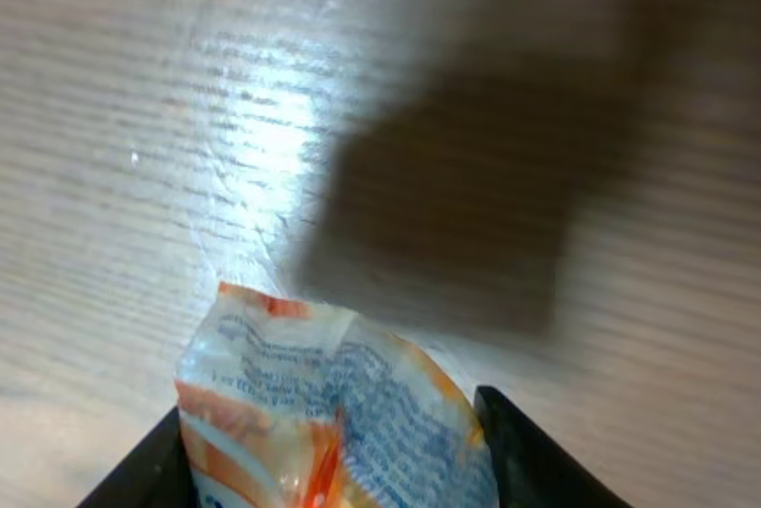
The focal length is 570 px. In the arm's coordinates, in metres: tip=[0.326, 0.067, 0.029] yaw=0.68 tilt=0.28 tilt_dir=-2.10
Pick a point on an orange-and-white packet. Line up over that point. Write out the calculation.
Orange-and-white packet: at (336, 447)
Where the gripper would land: (372, 301)
Error right in the image ≈ 0.005 m, ignoring height (the point only appears left of the landing spot because of the viewpoint)
Error up in the image ≈ 0.018 m, ignoring height (the point only appears below the landing spot because of the viewpoint)
Image right, in the arm's axes = (cos(yaw), sin(yaw)) = (cos(0.68), sin(0.68)) = (0.778, 0.629)
Image up, in the arm's axes = (-sin(yaw), cos(yaw)) = (-0.629, 0.778)
Move = error right × image right + error up × image up = 0.005 × (0.778, 0.629) + 0.018 × (-0.629, 0.778) = (-0.007, 0.017) m
Target = tip + move = (0.326, 0.067) + (-0.007, 0.017) = (0.319, 0.084) m
Length of the move = √((-0.007)² + 0.017²) = 0.018 m
Lined up already (within 0.02 m)? 0.018 < 0.02, so yes
